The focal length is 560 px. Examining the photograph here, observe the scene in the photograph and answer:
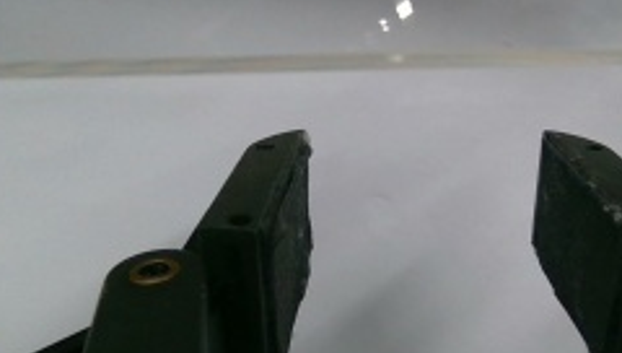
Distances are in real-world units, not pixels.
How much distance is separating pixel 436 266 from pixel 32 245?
94mm

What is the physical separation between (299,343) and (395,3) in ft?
0.39

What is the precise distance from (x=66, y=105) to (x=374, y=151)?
0.08 metres

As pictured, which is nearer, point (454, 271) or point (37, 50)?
point (454, 271)

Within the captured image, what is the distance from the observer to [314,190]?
147mm

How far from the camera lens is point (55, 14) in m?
0.18

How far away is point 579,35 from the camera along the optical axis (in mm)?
184

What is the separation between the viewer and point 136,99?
16.2cm

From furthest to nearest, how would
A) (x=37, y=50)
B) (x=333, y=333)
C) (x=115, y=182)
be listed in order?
(x=37, y=50)
(x=115, y=182)
(x=333, y=333)

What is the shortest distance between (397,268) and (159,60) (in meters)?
0.09

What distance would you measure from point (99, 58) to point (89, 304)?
0.244 feet

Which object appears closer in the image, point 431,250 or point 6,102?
point 431,250

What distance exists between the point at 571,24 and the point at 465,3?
0.126 feet

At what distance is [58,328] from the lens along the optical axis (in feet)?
0.42

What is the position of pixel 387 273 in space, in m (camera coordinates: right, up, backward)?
(0.019, -0.024, -0.135)

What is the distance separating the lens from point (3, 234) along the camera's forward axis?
0.14 meters

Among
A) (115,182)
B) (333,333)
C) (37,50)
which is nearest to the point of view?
(333,333)

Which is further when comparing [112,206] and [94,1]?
[94,1]

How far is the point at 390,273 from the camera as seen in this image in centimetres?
13.5

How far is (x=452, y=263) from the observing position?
0.14 metres

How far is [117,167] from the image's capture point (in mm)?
150

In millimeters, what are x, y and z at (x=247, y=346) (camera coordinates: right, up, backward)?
(-8, -23, -78)

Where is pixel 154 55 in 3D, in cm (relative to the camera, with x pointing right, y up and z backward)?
(-4.5, 3.5, -17.1)
